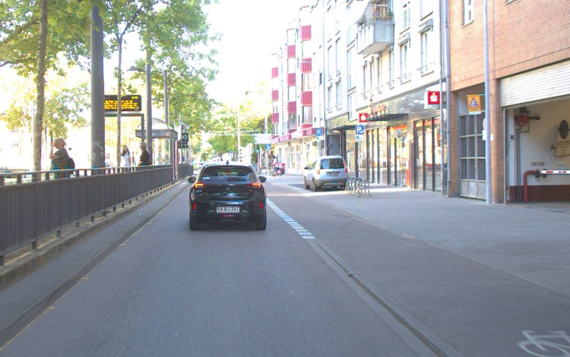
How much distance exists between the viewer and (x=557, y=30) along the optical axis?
1994cm

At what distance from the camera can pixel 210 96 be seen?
43.5 metres

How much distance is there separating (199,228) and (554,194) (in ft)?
47.2

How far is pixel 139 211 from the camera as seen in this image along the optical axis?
19.4m

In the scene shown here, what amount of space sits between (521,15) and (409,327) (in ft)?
56.9

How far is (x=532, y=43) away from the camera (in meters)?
21.4

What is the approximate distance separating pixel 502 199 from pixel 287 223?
901 centimetres

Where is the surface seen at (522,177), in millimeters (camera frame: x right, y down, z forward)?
(7888, -45, 24563)

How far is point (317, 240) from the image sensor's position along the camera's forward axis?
47.2 feet

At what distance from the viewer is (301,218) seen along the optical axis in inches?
800

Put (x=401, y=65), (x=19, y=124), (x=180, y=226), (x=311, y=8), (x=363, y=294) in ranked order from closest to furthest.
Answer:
1. (x=363, y=294)
2. (x=180, y=226)
3. (x=401, y=65)
4. (x=311, y=8)
5. (x=19, y=124)

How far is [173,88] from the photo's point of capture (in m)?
42.4

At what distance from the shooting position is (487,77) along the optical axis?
24128 millimetres

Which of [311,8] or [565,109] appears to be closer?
[565,109]

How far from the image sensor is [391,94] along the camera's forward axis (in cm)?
3707

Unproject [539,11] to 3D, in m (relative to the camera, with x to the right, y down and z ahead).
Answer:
(7.26, -4.55, 21.00)

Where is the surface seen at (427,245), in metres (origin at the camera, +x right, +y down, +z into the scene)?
(2.58, 1.16, 13.30)

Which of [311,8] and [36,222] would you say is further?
[311,8]

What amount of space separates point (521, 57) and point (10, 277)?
18341 millimetres

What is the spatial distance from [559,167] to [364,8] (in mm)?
16384

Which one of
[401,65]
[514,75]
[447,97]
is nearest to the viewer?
[514,75]

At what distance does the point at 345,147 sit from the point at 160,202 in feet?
99.6

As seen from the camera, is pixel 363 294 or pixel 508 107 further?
pixel 508 107
